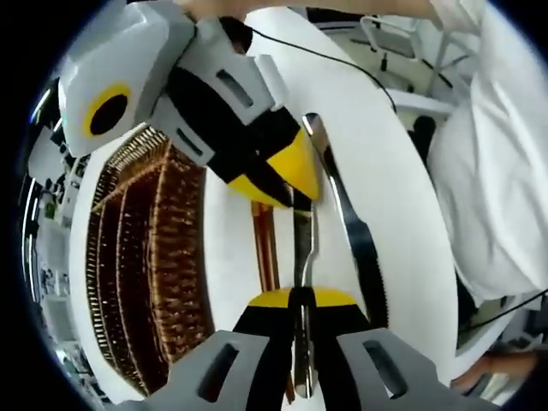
Query: How far back from the lens is the surface at (360, 296)? Tell me briefly.
Result: Roughly 113 mm.
Query: Please report the distance between the lens and the surface at (445, 193). Tell me briefly.
Result: I'd estimate 186 mm.
Query: What is the distance between the surface at (360, 296) and the surface at (410, 155), measured point to point? Tell me briefly.
Result: I'd say 131 mm.
Query: Which has the larger depth value, the surface at (153, 136) or the surface at (166, 249)? Tell me briefly.
Result: The surface at (153, 136) is further away.
Query: From where this photo was taken, how far away is the surface at (321, 92)? Tell me briefly.
Result: Approximately 181 mm.
